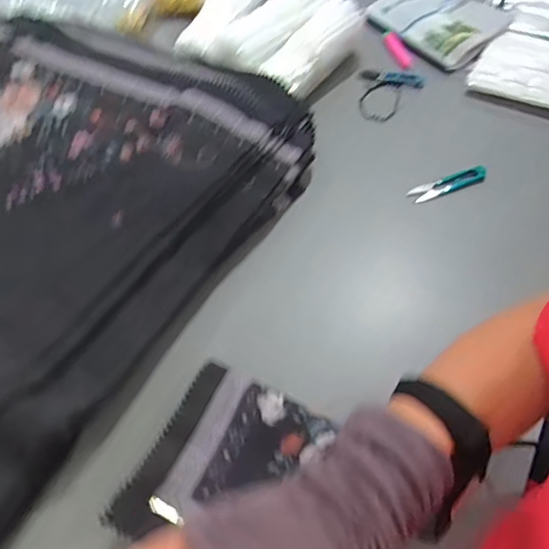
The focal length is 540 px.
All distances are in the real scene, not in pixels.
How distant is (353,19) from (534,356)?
634 millimetres

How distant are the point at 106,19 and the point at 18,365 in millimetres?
712

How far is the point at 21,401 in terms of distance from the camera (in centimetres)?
50.4

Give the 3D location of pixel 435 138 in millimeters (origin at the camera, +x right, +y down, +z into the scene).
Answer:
(234, -198, 784)

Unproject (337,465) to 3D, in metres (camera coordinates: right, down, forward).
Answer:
(0.039, 0.117, 0.327)

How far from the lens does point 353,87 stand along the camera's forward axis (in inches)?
32.14

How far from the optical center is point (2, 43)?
0.832 meters

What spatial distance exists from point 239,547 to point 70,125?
0.596 metres

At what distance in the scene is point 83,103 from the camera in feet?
2.441

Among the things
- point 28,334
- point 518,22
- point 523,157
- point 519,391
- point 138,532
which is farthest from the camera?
point 518,22

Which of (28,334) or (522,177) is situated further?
(522,177)

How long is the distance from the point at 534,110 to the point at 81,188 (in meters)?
0.608

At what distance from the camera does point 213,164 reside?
0.681m

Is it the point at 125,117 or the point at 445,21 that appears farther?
the point at 445,21

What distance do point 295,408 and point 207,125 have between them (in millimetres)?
377

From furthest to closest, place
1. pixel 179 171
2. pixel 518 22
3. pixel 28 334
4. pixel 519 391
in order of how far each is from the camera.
pixel 518 22
pixel 179 171
pixel 28 334
pixel 519 391

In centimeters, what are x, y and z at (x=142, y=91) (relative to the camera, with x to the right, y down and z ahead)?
(-17.8, -24.8, 75.5)

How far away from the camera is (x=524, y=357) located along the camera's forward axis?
370 mm

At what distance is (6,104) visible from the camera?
760 millimetres

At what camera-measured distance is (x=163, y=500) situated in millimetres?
498

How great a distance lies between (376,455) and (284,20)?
2.405 feet

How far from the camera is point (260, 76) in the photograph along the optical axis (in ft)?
2.518

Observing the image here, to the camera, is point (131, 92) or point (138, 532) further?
point (131, 92)
